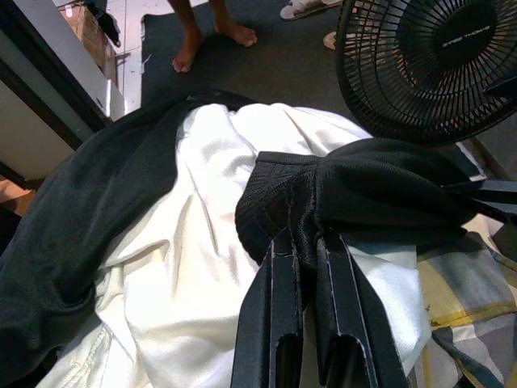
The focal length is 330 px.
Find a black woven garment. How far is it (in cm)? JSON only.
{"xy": [374, 190], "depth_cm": 11.6}
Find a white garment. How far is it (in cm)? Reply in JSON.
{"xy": [176, 274], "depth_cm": 18.0}
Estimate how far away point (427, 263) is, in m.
0.20
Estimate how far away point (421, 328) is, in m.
0.12
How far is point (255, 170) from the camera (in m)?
0.18
